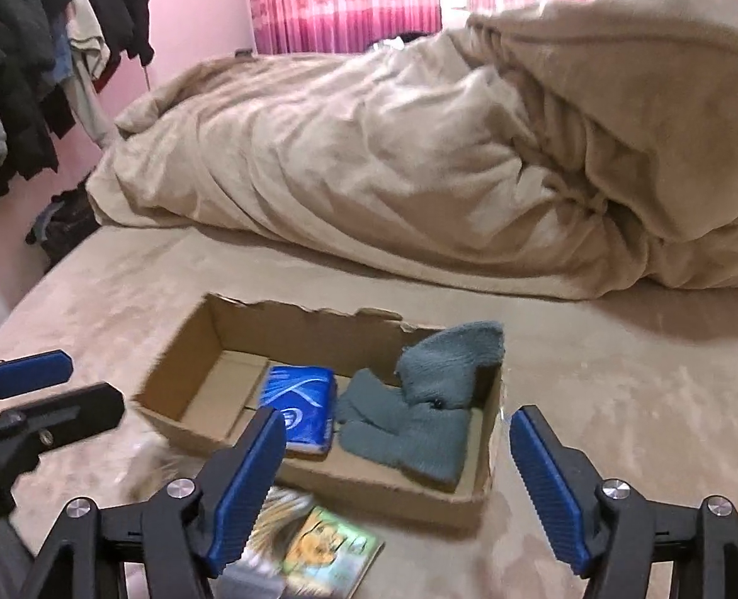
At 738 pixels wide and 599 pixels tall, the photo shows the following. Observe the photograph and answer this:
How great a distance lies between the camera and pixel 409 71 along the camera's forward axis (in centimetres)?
53.7

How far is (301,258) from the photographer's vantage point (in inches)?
19.36

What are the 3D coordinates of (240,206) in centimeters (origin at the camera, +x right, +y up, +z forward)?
(-17.8, 12.7, 50.3)

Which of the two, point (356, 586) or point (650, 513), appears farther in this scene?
point (356, 586)

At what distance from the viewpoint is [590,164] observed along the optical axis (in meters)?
0.336

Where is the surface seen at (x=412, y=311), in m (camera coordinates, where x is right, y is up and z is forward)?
(0.045, -0.013, 0.402)

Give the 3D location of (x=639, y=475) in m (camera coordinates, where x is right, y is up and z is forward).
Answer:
(0.210, -0.139, 0.226)

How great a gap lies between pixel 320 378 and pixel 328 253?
223 millimetres

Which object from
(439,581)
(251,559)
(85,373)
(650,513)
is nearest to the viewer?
(650,513)

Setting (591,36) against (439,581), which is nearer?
(439,581)

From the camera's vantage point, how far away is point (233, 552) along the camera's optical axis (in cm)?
7.0

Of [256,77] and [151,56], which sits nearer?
[256,77]

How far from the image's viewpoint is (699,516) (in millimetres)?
56

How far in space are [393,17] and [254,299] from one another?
2.537m

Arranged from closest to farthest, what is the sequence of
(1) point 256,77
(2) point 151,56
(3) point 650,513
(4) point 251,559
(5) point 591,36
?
(3) point 650,513
(4) point 251,559
(5) point 591,36
(1) point 256,77
(2) point 151,56

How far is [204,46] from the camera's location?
199.6cm

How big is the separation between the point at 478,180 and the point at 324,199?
17.8 cm

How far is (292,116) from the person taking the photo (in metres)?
0.483

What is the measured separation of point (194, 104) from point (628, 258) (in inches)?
27.87

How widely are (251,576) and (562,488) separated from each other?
0.188 meters

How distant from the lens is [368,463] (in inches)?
10.42

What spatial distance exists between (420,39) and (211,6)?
236.9cm

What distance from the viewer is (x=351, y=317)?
29.2 centimetres
